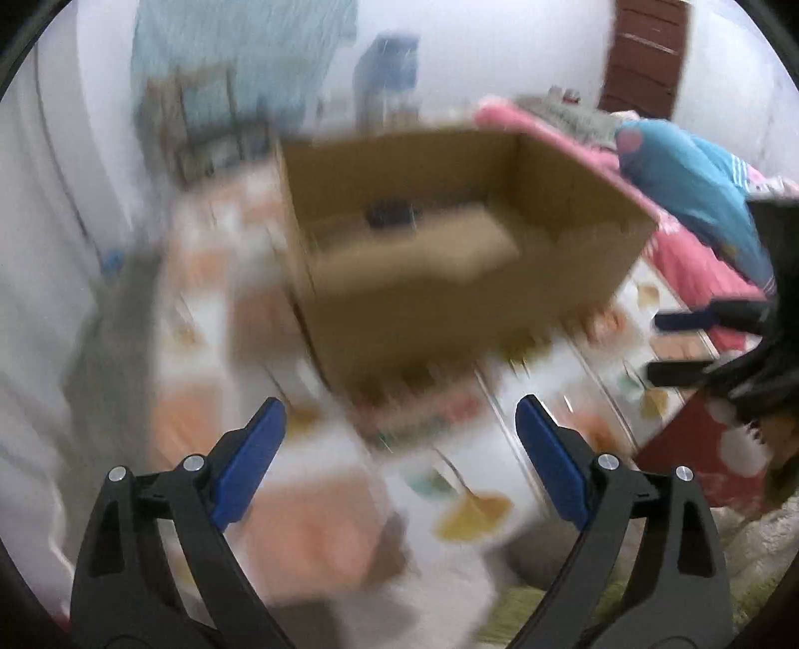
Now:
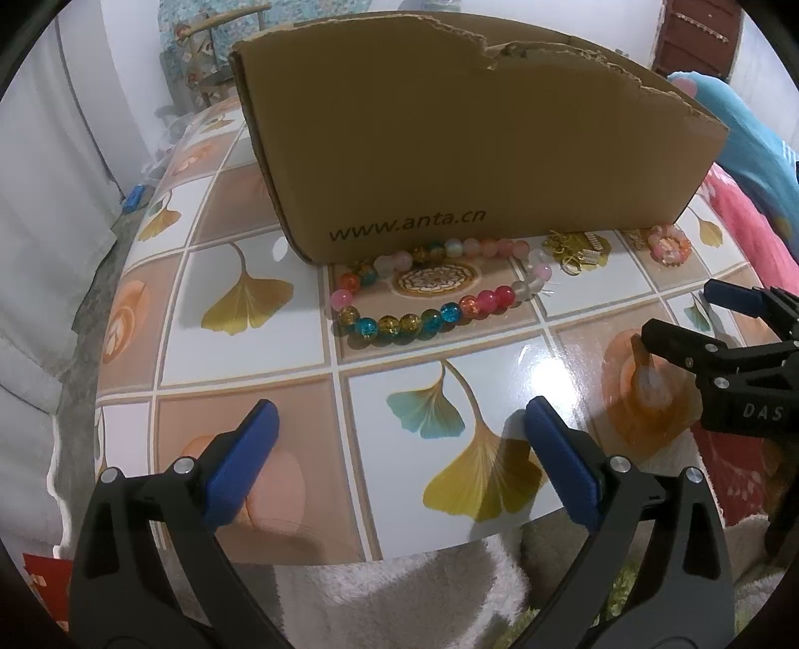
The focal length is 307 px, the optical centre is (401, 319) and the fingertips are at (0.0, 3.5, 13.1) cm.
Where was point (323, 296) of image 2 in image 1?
[347, 415]
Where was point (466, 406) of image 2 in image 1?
[455, 480]
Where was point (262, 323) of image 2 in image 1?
[304, 437]
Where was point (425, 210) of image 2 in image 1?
[414, 351]
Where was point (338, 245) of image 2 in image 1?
[354, 378]
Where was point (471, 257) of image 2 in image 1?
[446, 375]
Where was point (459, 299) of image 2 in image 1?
[443, 409]
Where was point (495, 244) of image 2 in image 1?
[462, 362]
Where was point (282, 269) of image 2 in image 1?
[311, 395]
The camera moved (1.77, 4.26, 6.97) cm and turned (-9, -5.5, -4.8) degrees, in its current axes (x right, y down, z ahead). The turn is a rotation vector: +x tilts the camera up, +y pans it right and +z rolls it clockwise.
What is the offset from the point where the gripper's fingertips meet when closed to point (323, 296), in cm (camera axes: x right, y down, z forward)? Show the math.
Same point in image 1: (347, 415)
Lens distortion: too large to triangulate
Depth by eye ≈ 14.5 cm
Right of the camera = (x - centre x) · depth / focal length = (323 - 401) · 14.5 / 307 = -3.7 cm
Down from the camera = (y - centre y) · depth / focal length = (296 - 319) · 14.5 / 307 = -1.1 cm
From the fingertips = (right, down, depth) - fingertips = (-3.7, -1.1, 14.5) - (0.0, 3.5, 13.1) = (-3.7, -4.6, 1.4) cm
Would closing now pinch that exact spot? no
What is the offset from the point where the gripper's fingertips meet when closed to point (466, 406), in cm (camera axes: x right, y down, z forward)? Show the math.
Same point in image 1: (455, 480)
Lens distortion: too large to triangulate
Depth by eye ≈ 11.7 cm
Right of the camera ≈ 2.6 cm
Down from the camera ≈ 3.5 cm
From the fingertips = (right, down, depth) - fingertips = (2.6, 3.5, 11.7) - (0.0, 3.5, 13.1) = (2.6, 0.0, -1.4) cm
Would closing now pinch that exact spot? maybe
